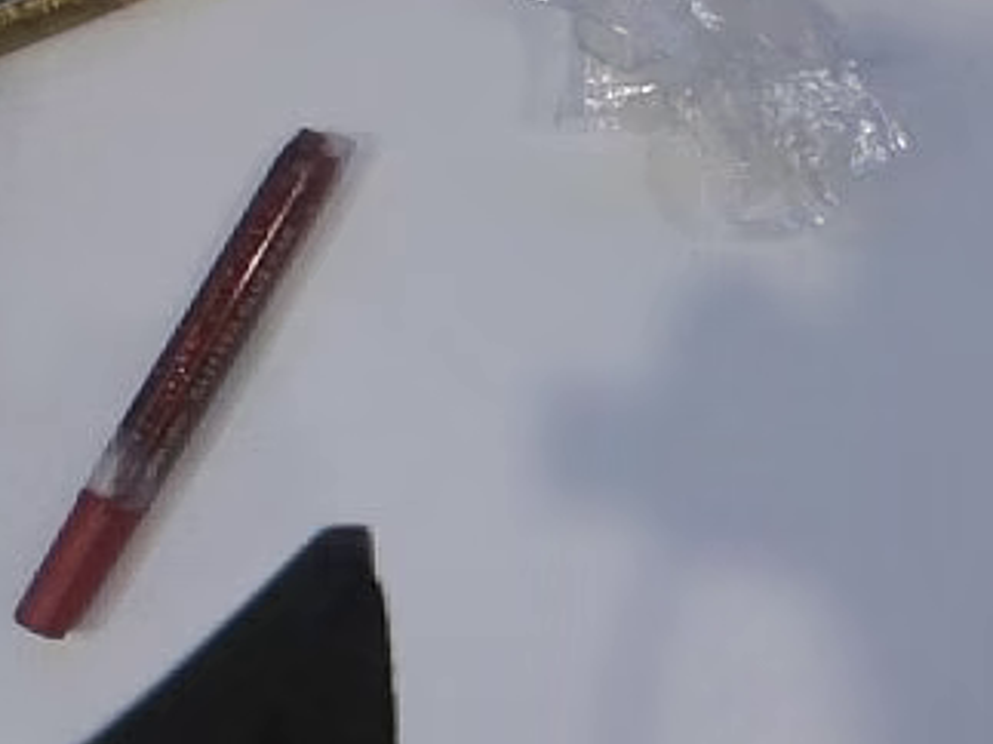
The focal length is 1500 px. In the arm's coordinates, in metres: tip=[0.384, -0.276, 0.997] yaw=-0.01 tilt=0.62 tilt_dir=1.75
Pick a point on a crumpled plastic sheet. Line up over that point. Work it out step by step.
Crumpled plastic sheet: at (717, 63)
Where the gripper would land: (806, 534)
Gap right in the picture ~ -0.019 m
Gap up in the picture ~ 0.112 m
Picture right, in the arm's axes = (cos(yaw), sin(yaw)) = (cos(-0.01), sin(-0.01)) = (1.000, -0.010)
Picture up, in the arm's axes = (-sin(yaw), cos(yaw)) = (0.010, 1.000)
Move = gap right * picture right + gap up * picture up = -0.019 * (1.000, -0.010) + 0.112 * (0.010, 1.000) = (-0.018, 0.112) m
New position = tip + move = (0.384, -0.276) + (-0.018, 0.112) = (0.366, -0.164) m
Distance to move = sqrt((-0.018)**2 + 0.112**2) = 0.113 m
Lined up already (within 0.02 m)? 0.113 >= 0.02, so no
